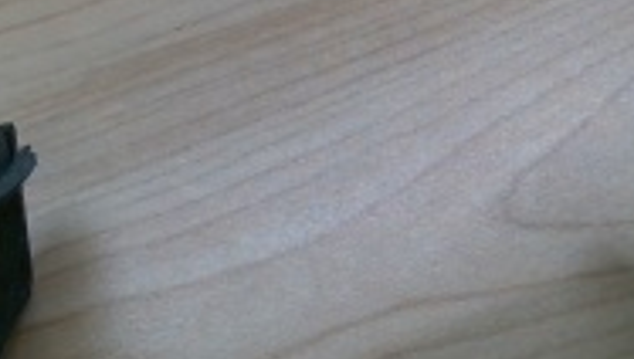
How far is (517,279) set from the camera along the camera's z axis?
0.347 feet

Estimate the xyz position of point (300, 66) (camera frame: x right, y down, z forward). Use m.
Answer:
(-0.003, -0.018, 0.118)

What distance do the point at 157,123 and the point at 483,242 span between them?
0.171 feet

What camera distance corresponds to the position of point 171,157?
0.11m

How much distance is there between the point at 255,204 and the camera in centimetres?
10.9

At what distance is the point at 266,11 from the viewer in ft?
0.40

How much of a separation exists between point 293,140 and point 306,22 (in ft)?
0.07

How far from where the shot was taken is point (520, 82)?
11.8 centimetres

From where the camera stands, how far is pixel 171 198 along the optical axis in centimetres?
10.9

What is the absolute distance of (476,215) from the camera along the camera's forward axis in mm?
110

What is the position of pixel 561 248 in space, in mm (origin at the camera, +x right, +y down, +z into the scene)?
(34, 10, 107)

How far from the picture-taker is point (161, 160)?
0.11m

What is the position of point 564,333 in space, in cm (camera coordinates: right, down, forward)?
(3.4, 2.1, 10.4)

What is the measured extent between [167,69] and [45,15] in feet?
0.08

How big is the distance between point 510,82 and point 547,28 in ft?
0.04

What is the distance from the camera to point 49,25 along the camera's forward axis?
119 millimetres

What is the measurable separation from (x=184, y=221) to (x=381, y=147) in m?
0.03
